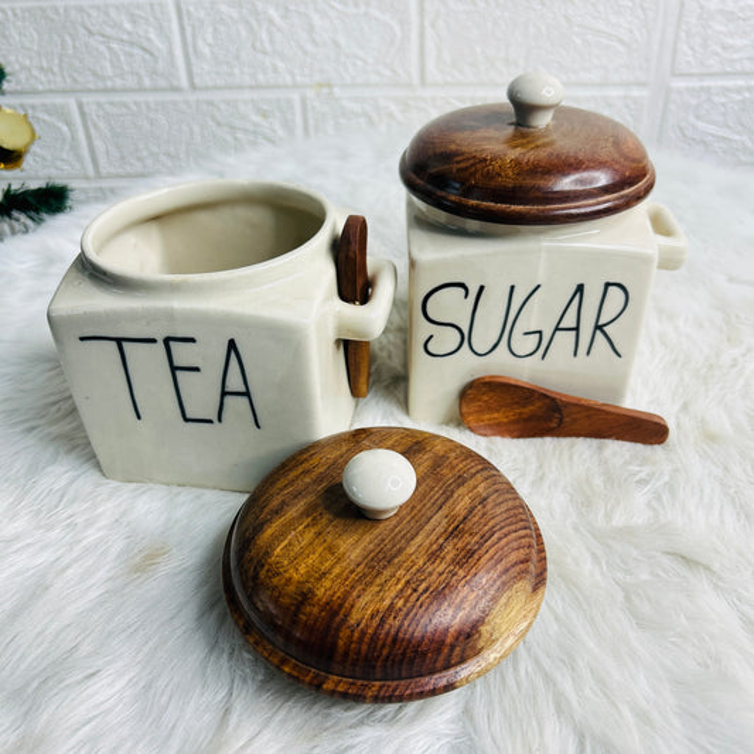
Operator: Could you tell me the width of the wooden lid @ 385,572? Tell me briefly.
Robot: The true width of the wooden lid @ 385,572 is 10.0 centimeters.
Operator: Am I right that the square ceramic body @ 210,331 is wider than 20 centimeters?
Robot: No
Operator: Next: overall length of the wooden spoon @ 551,413. Tell me briefly.
Robot: The real-world length of the wooden spoon @ 551,413 comes to approximately 8.2 centimeters.
Operator: camera to the wooden lid @ 385,572 distance pls
Tell me briefly.
Robot: Seen from the camera, the wooden lid @ 385,572 lies at a depth of 35.7 centimeters.
Operator: What depth does the camera see the square ceramic body @ 210,331 at? Tell me briefly.
Robot: Along the camera's viewing axis, the square ceramic body @ 210,331 is 39.7 centimeters out.
Operator: Please tell me the depth of the open jar mouth @ 204,231 as seen from the camera. Tell me briefly.
Robot: In camera coordinates, the open jar mouth @ 204,231 has a depth of 47.1 centimeters.
Operator: The open jar mouth @ 204,231, length end to end? Tell me briefly.
Robot: Measured end to end, the open jar mouth @ 204,231 is approximately 9.9 centimeters.
